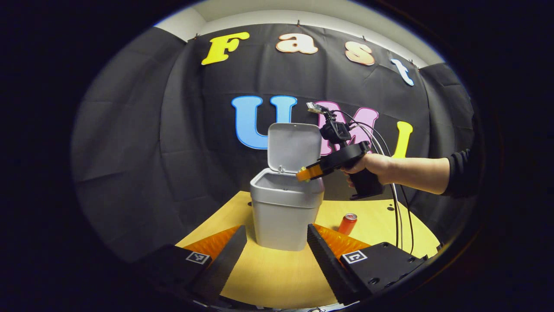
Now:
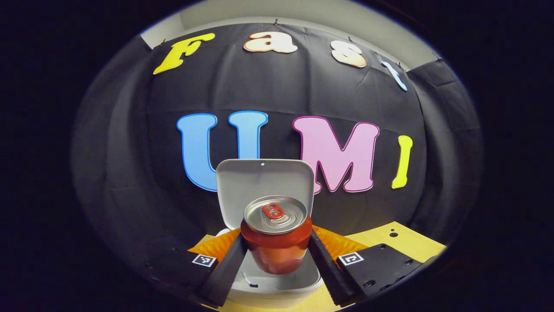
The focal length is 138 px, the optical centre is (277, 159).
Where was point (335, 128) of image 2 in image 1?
[343, 111]
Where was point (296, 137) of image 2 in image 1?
[315, 115]
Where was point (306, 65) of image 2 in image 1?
[324, 62]
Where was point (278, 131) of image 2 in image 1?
[303, 110]
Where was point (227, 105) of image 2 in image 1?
[268, 91]
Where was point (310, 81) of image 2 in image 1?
[327, 76]
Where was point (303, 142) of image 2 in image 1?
[319, 119]
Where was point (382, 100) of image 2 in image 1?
[385, 92]
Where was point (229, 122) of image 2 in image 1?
[270, 102]
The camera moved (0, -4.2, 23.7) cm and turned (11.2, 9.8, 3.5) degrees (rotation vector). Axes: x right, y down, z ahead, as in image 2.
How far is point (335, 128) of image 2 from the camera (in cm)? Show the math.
Same point in image 1: (343, 111)
Lens distortion: too large to triangulate
Estimated depth ≈ 44.4 cm
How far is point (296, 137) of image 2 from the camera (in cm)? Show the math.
Same point in image 1: (315, 115)
Lens distortion: too large to triangulate
Estimated depth ≈ 44.9 cm
